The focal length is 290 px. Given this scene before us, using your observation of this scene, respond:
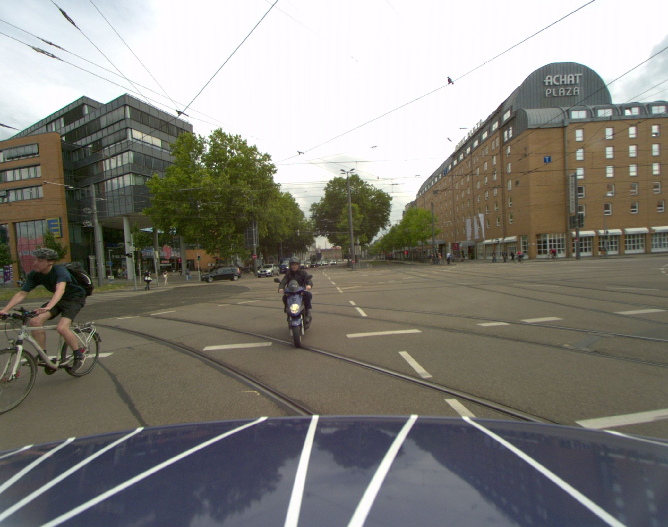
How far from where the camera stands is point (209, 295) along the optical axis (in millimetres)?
16769

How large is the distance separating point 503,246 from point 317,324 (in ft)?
181

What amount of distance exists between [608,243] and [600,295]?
41.4m

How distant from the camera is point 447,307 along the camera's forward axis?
33.0 ft

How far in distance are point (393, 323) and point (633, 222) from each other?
2273 inches

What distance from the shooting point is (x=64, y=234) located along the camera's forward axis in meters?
42.0

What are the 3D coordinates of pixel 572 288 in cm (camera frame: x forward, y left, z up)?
(1327, -1019, -111)

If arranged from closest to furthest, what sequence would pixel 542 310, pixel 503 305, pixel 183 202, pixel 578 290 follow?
pixel 542 310
pixel 503 305
pixel 578 290
pixel 183 202

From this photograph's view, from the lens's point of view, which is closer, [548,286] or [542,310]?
[542,310]

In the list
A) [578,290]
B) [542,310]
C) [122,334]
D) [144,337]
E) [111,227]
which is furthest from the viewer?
[111,227]

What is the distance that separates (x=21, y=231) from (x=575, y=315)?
66858 mm

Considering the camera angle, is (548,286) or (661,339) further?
(548,286)

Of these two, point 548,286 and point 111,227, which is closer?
point 548,286

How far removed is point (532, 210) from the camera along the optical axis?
45.2m

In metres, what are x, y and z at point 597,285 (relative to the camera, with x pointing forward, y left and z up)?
(13.83, -11.66, -1.01)

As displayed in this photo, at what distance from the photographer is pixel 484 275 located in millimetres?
22026

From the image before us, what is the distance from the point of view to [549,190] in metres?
45.4

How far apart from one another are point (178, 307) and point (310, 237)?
67922mm

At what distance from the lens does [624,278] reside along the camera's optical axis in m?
16.3

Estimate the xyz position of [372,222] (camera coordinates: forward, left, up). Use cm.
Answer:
(6772, -846, 938)

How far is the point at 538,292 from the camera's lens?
12.7m

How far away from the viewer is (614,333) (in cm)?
622

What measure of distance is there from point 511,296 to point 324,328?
26.9ft
